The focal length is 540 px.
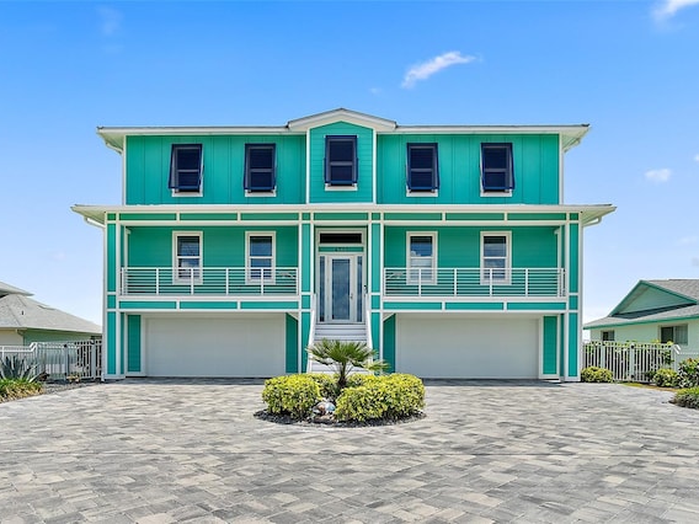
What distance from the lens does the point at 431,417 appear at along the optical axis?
11.2m

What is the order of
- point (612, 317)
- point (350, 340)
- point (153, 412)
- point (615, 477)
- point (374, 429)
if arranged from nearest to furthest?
1. point (615, 477)
2. point (374, 429)
3. point (153, 412)
4. point (350, 340)
5. point (612, 317)

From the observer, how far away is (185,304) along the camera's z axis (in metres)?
17.9

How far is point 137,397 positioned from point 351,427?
6.81 meters

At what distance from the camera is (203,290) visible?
18.9 metres

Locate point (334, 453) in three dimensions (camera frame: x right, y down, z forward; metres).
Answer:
(-0.24, 2.94, 8.25)

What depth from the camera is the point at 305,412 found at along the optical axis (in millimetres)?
10747

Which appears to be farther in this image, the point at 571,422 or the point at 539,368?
the point at 539,368

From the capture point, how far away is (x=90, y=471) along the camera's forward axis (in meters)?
7.17

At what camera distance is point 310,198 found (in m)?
19.0

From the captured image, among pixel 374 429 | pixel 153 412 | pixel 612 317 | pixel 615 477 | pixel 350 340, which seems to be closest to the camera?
pixel 615 477

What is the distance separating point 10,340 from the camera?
23700 mm

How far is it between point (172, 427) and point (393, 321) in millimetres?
10129

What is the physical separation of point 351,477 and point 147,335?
46.9 feet

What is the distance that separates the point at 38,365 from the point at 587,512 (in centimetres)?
1782

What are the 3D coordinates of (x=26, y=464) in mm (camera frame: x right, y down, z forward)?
(-4590, 2875, 7562)

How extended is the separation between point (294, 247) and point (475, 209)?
21.0ft

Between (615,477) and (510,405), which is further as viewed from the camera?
(510,405)

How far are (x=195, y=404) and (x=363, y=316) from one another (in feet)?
24.4

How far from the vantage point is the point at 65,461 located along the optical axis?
302 inches

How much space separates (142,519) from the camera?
17.9 feet

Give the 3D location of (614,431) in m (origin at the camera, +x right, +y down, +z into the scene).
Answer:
(4.97, 3.17, 10.14)

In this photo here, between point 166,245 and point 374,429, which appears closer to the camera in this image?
point 374,429
